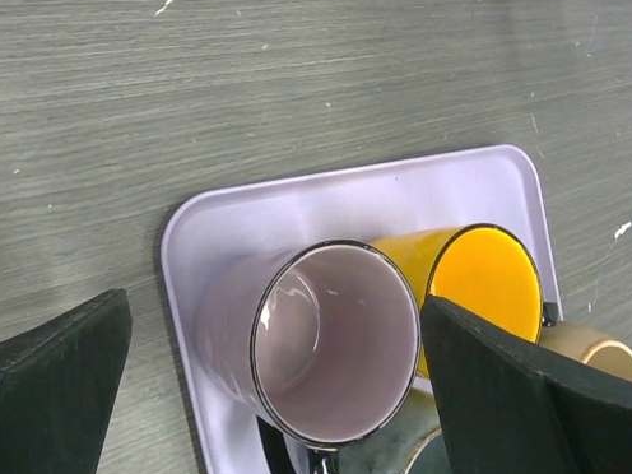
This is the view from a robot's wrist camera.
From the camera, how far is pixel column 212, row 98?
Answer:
29 cm, roughly.
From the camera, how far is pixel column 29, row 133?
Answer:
24 cm, roughly.
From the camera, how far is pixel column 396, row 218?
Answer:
35 cm, roughly.
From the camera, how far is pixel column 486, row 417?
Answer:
10 cm, roughly.
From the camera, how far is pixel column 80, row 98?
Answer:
25 cm, roughly.
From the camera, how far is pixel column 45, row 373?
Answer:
9 cm, roughly.
